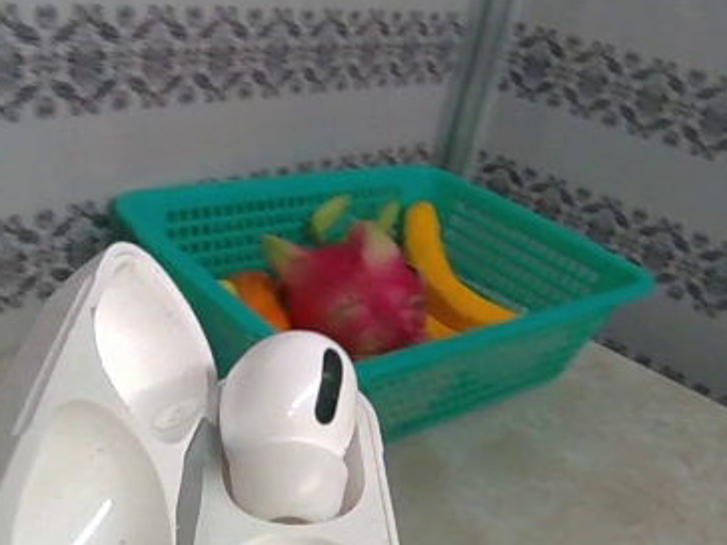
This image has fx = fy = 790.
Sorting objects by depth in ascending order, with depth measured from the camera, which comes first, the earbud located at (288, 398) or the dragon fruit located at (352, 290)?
the earbud
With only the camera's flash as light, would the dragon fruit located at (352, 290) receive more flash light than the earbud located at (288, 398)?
no
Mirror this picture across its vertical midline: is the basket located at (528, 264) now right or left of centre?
left
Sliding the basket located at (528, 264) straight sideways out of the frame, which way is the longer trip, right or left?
left
